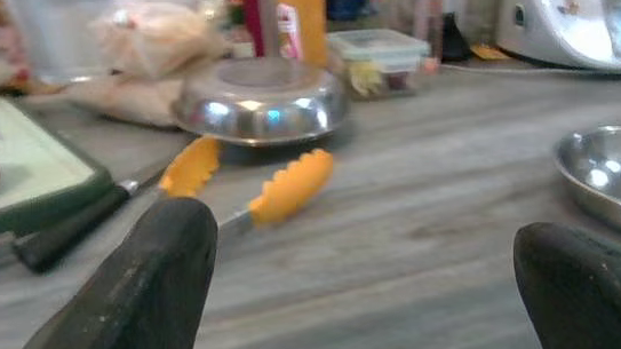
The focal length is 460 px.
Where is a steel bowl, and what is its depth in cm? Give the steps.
Position in the image: (270, 101)
Edge pixels: (173, 107), (345, 97)
Apparent size = sqrt((345 - 173)^2 + (107 - 97)^2) = 172 px
Physical size ≈ 16.5 cm
Distance = focal length * physical size / apparent size = 460 * 16.5 / 172 = 44.1 cm
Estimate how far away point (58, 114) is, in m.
0.55
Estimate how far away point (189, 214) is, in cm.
9.1
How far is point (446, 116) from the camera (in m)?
0.51
